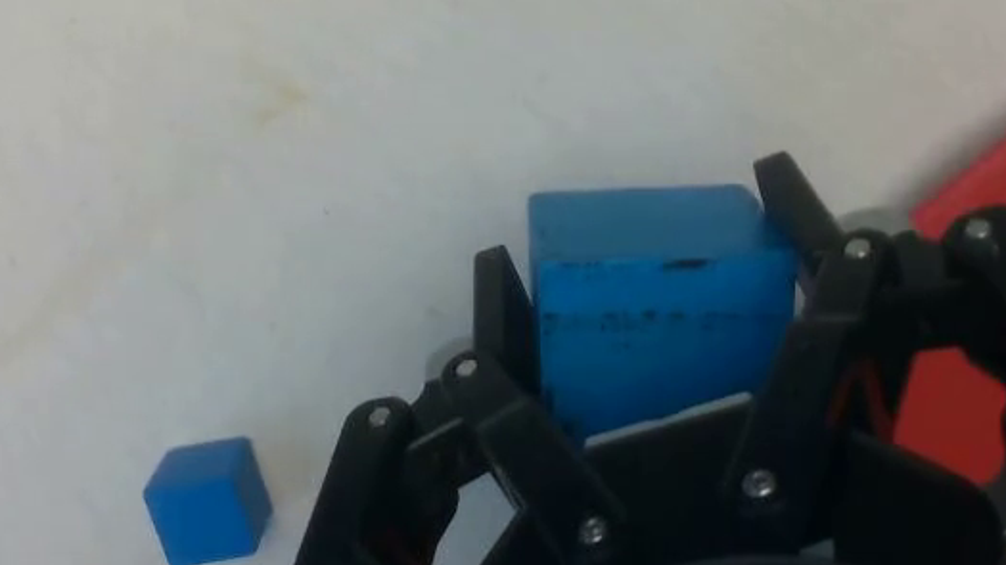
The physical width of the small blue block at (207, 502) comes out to 3.7 cm.
